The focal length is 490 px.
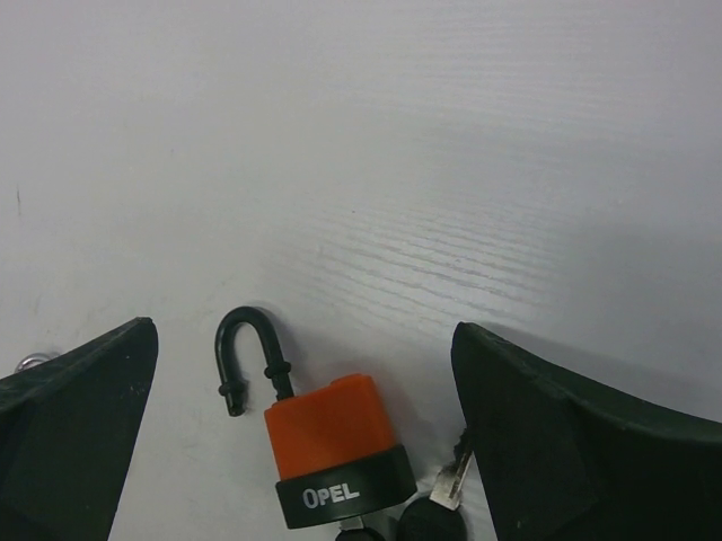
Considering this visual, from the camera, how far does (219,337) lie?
0.636 feet

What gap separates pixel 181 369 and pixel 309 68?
138 millimetres

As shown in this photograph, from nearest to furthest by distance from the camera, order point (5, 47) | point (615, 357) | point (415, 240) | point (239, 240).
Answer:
point (615, 357) → point (415, 240) → point (239, 240) → point (5, 47)

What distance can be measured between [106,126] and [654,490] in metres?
0.256

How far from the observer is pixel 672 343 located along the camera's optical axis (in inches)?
5.77

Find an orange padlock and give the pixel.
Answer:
[334,452]

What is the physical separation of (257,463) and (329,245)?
0.301 feet

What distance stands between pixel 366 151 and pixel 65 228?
16.6cm

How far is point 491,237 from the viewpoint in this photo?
0.543 feet

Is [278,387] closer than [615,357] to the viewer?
No

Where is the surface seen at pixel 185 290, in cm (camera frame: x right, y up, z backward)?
(-7.7, -0.9, -20.9)

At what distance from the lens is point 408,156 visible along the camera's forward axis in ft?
0.581

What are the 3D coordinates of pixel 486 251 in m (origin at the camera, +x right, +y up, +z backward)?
(0.041, 0.006, -0.166)

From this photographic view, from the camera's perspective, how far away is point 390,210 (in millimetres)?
178

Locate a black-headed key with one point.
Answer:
(446, 488)

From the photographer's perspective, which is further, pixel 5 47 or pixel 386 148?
pixel 5 47

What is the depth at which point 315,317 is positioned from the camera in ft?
0.612

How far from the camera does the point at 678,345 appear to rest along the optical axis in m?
0.146

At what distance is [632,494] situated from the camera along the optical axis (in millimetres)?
71
